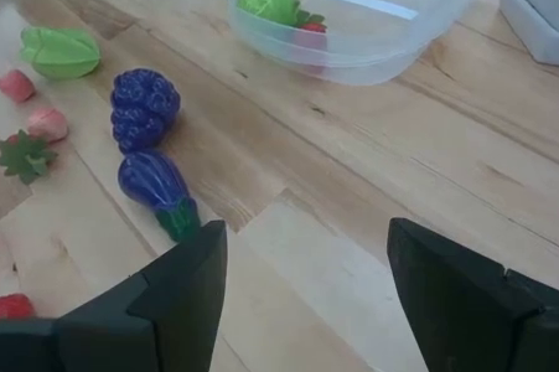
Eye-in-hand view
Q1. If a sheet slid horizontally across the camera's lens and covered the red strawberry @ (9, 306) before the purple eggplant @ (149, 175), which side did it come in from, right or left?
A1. left

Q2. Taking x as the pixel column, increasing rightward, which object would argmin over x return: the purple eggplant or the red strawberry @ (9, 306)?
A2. the red strawberry

